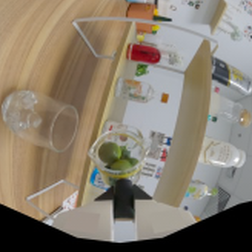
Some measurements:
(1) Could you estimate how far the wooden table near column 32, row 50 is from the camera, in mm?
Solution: The range from the camera to the wooden table near column 32, row 50 is 175 mm.
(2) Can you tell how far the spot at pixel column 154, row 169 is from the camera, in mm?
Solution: The distance between the lens and the spot at pixel column 154, row 169 is 1973 mm.
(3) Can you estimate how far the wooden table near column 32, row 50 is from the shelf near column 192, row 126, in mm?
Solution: Straight-line distance, the shelf near column 192, row 126 to the wooden table near column 32, row 50: 338 mm.
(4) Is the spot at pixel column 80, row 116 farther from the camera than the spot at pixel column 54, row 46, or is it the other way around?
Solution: Comparing how far the spot at pixel column 80, row 116 and the spot at pixel column 54, row 46 are from the camera, the farther is the spot at pixel column 80, row 116.
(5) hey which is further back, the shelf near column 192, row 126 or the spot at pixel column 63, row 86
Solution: Measured from the camera, the farther of the shelf near column 192, row 126 and the spot at pixel column 63, row 86 is the spot at pixel column 63, row 86.
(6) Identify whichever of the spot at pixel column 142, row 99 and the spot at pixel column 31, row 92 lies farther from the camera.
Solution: Ranking the spot at pixel column 142, row 99 and the spot at pixel column 31, row 92 by depth, the farther comes out as the spot at pixel column 142, row 99.
